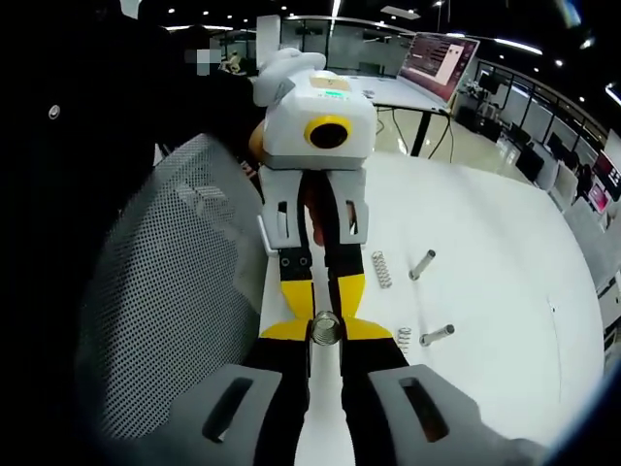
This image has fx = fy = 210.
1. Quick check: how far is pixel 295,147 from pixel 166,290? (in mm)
167 mm
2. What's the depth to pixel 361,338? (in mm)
83 mm
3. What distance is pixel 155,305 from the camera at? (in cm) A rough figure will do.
13 cm
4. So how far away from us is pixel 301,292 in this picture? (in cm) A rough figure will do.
13 cm
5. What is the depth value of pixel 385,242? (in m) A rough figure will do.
0.31 m
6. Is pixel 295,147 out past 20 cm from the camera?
no
